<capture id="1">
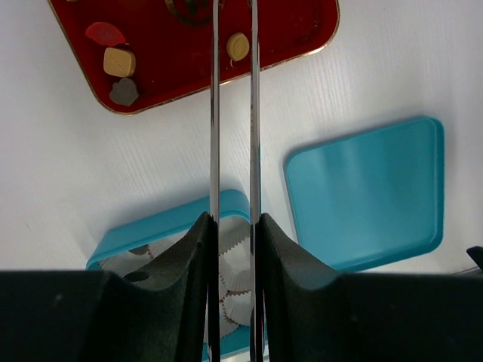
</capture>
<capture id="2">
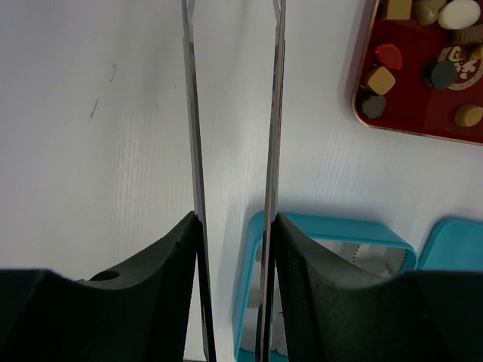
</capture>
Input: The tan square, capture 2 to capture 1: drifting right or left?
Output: left
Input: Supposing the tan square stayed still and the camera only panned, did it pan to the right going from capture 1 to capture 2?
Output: no
